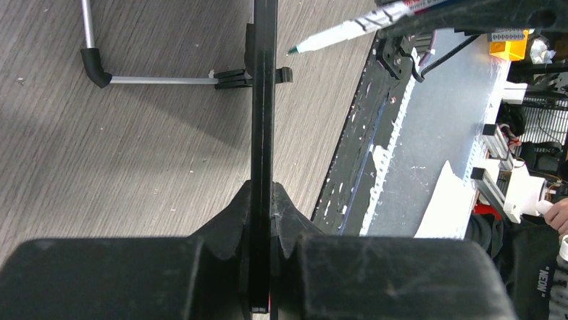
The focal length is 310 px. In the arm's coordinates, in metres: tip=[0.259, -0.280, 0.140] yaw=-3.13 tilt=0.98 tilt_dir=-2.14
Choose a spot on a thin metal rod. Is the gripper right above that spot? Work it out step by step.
Thin metal rod: at (90, 38)
Going straight down, the gripper lands at: (161, 159)
Offset right in the picture ≈ -0.048 m
Offset up in the picture ≈ 0.085 m
Picture right, in the arm's axes = (cos(yaw), sin(yaw)) = (cos(-3.13), sin(-3.13)) = (-1.000, -0.012)
Picture up, in the arm's axes = (-sin(yaw), cos(yaw)) = (0.012, -1.000)
Move = offset right × picture right + offset up × picture up = -0.048 × (-1.000, -0.012) + 0.085 × (0.012, -1.000) = (0.049, -0.084) m
Goal = tip + move = (0.259, -0.280) + (0.049, -0.084) = (0.308, -0.364) m
Distance to move = √(0.049² + (-0.084)²) = 0.097 m
Lined up (within 0.02 m)? 0.097 ≥ 0.02, so no
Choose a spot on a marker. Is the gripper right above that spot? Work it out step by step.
Marker: at (382, 17)
Going straight down, the gripper lands at: (161, 159)
Offset right in the picture ≈ 0.072 m
Offset up in the picture ≈ 0.088 m
Picture right, in the arm's axes = (cos(yaw), sin(yaw)) = (cos(-3.13), sin(-3.13)) = (-1.000, -0.012)
Picture up, in the arm's axes = (-sin(yaw), cos(yaw)) = (0.012, -1.000)
Move = offset right × picture right + offset up × picture up = 0.072 × (-1.000, -0.012) + 0.088 × (0.012, -1.000) = (-0.071, -0.089) m
Goal = tip + move = (0.259, -0.280) + (-0.071, -0.089) = (0.188, -0.369) m
Distance to move = √((-0.071)² + (-0.089)²) = 0.114 m
Lined up (within 0.02 m)? 0.114 ≥ 0.02, so no
